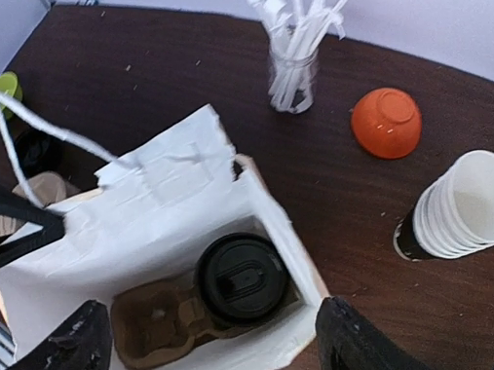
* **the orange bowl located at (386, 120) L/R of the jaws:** Right.
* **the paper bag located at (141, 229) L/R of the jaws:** Left.
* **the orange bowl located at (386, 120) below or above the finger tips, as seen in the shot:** Above.
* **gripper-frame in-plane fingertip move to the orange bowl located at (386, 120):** 25.1 centimetres right; 5.2 centimetres down.
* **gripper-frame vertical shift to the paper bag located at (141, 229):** 7.2 centimetres down.
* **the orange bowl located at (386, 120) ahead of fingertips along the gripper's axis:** 33.7 centimetres.
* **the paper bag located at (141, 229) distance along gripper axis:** 13.5 centimetres.
